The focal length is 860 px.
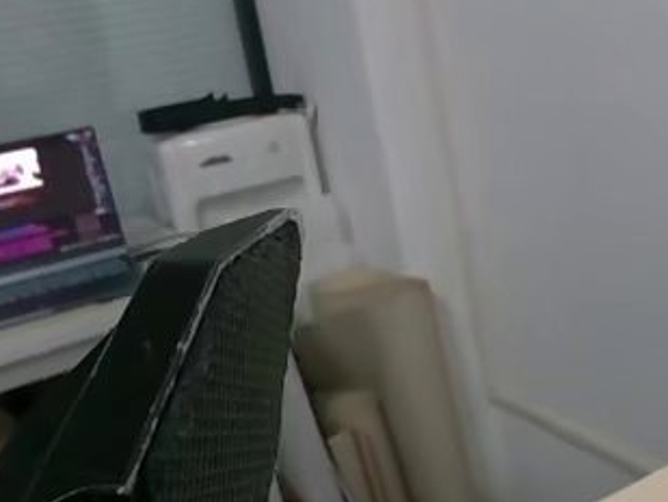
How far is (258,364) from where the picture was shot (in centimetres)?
9.1

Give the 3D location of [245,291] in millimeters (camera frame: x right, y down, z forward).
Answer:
(-8, 4, 87)

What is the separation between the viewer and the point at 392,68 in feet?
4.150

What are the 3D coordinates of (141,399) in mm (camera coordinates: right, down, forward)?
(-14, 11, 68)

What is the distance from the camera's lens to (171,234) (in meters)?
1.368

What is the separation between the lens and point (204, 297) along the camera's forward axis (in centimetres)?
7.7

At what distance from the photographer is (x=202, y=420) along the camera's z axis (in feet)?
0.241

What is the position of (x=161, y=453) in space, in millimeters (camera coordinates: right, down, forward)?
(-12, 15, 66)

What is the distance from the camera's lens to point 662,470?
1.220 ft

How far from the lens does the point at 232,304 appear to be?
8.3 centimetres

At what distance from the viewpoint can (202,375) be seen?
7.4 cm

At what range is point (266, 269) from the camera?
95mm
